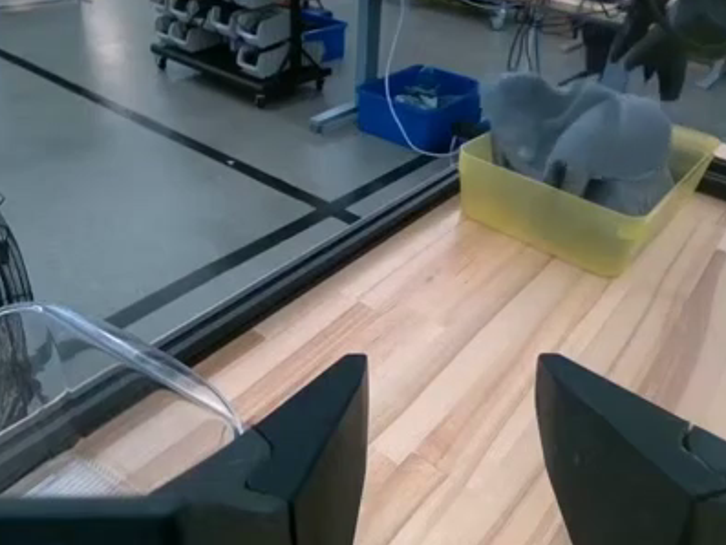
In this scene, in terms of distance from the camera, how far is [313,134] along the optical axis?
2.983m

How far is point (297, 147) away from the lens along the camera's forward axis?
2.848 meters

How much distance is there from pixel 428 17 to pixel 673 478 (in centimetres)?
471.8

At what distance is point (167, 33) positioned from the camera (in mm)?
3641

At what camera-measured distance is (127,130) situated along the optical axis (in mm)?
2908

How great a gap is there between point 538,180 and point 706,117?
3256 mm

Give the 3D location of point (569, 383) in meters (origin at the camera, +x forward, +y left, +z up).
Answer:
(0.088, -0.032, -0.017)

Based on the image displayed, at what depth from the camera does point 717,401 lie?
398 mm

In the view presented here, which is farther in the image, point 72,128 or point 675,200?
point 72,128

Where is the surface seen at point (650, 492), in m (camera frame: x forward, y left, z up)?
(0.064, -0.032, -0.025)

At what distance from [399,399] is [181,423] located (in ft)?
0.454

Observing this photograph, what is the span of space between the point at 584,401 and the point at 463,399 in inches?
12.72

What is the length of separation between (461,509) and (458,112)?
2.712 m

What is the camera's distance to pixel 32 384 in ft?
1.090

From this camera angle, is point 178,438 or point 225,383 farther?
point 225,383

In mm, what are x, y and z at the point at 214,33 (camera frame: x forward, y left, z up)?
(3429, 834, 1353)

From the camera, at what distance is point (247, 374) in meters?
0.409

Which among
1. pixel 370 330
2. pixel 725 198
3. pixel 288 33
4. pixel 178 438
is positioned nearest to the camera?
pixel 178 438

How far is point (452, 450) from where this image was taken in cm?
36.1

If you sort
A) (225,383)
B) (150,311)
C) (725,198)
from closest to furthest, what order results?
(225,383) < (725,198) < (150,311)

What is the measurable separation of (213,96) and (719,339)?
3259 mm

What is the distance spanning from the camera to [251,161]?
269.5 cm

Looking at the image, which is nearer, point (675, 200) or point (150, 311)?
point (675, 200)
